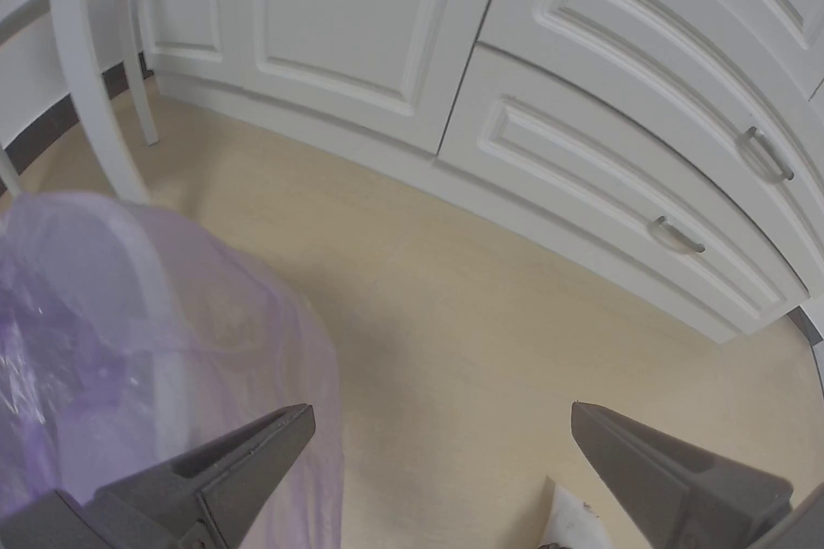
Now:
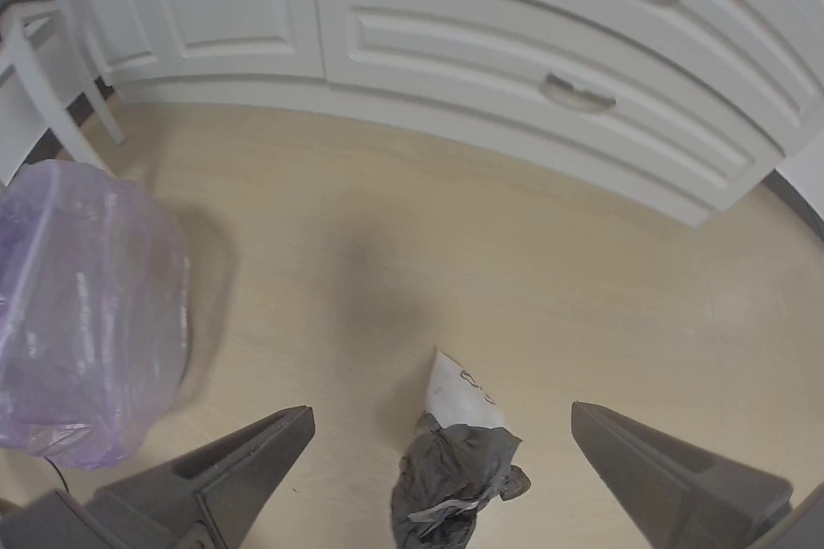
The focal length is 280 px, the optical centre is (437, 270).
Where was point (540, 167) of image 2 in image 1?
[614, 285]
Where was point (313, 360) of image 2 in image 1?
[428, 494]
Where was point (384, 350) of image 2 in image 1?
[501, 481]
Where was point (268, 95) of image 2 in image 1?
[353, 147]
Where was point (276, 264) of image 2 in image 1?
[378, 376]
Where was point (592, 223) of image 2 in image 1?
[654, 345]
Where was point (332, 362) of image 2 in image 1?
[449, 496]
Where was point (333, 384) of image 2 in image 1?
[450, 519]
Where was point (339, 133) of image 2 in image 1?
[433, 216]
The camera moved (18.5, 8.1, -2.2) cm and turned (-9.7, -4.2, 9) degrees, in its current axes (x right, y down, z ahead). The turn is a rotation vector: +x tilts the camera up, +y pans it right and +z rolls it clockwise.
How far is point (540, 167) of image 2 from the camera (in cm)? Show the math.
In image 1: (614, 285)
Lens distortion: too large to triangulate
Depth ≈ 48.3 cm
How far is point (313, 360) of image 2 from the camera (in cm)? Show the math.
In image 1: (428, 494)
Lens distortion: too large to triangulate
Depth ≈ 29.8 cm
